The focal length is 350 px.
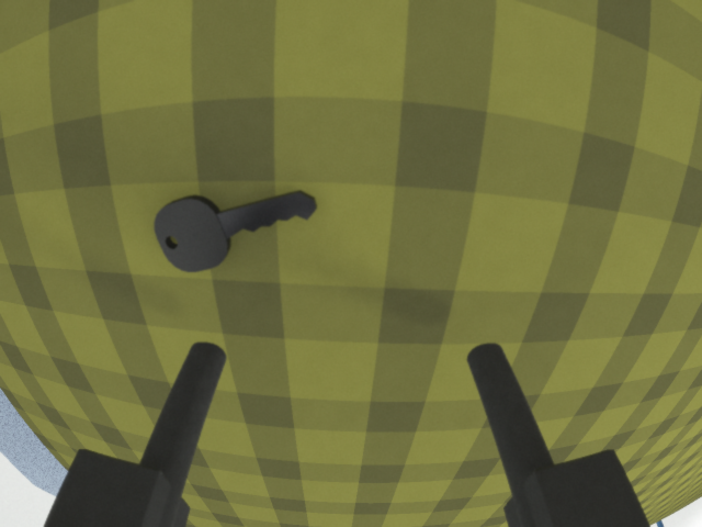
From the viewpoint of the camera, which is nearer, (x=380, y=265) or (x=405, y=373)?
(x=380, y=265)

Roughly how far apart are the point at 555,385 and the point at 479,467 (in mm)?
65

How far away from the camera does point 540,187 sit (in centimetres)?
8.4

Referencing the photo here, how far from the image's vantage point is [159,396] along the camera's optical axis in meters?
0.128

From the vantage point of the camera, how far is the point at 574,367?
0.385 feet

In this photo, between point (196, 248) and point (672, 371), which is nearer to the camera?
point (196, 248)

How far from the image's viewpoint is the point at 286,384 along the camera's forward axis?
12.0 cm

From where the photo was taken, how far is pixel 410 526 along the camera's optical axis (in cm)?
19.7

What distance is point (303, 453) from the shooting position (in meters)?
0.144

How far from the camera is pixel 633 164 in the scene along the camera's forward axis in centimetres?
7.8

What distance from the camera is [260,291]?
10.0 centimetres

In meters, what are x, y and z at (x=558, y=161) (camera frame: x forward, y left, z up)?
(0.080, -0.055, 0.027)

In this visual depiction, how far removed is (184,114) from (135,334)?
0.081 metres

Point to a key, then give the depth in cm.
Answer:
(217, 226), 8.7 cm

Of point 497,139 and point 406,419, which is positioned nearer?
point 497,139

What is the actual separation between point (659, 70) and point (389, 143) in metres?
0.087

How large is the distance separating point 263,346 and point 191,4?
0.333 feet

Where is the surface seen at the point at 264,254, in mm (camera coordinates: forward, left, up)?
(94, 23, 3)
